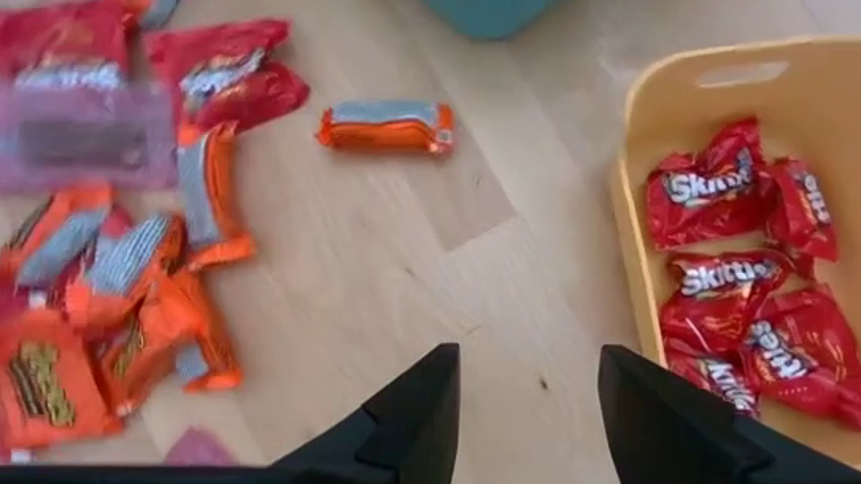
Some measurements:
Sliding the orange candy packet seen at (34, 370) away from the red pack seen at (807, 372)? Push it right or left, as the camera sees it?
left
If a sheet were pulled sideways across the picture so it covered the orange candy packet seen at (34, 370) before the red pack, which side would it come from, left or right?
left
